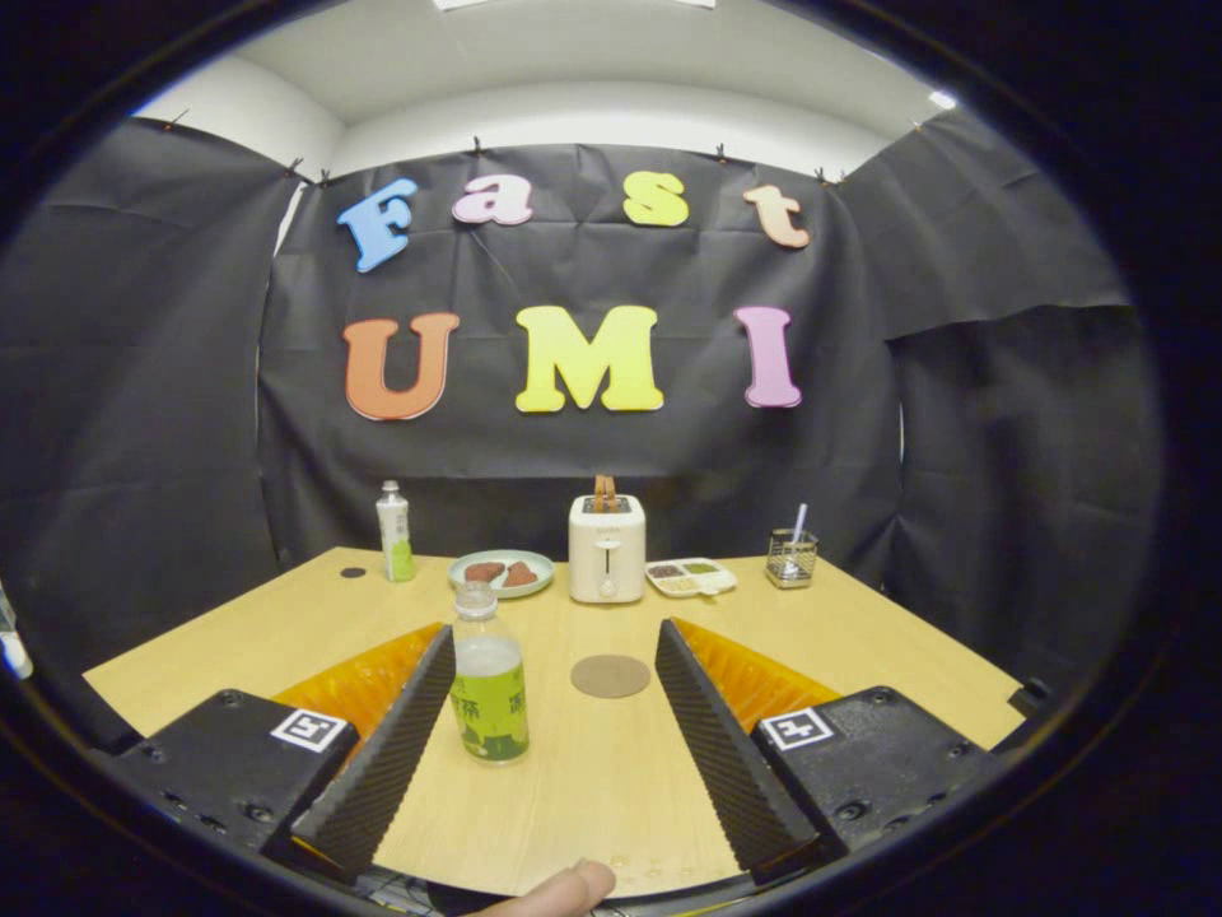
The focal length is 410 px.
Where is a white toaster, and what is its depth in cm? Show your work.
Pixel: (607, 513)
Endpoints: (569, 544), (644, 543)
Apparent span = √((644 - 569)² + (544 - 543)²) = 75 px
Actual span ≈ 11.8 cm
Depth = focal length × actual span / apparent span = 410 × 11.8 / 75 = 64.5 cm
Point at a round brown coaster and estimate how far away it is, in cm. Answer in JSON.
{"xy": [607, 676], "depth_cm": 40.6}
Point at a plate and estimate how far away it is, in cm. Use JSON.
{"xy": [540, 564], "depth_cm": 80.0}
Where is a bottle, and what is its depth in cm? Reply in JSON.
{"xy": [489, 683], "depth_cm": 24.6}
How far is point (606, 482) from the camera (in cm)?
73.3
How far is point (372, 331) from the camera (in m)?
0.93
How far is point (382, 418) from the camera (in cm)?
93.9
